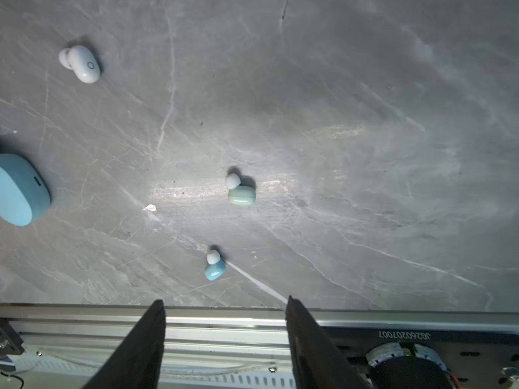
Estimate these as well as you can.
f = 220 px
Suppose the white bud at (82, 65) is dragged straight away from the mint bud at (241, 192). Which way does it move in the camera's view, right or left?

left

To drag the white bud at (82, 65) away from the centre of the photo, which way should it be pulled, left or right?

left

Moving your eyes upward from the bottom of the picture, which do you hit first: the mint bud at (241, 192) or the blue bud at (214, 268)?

the blue bud

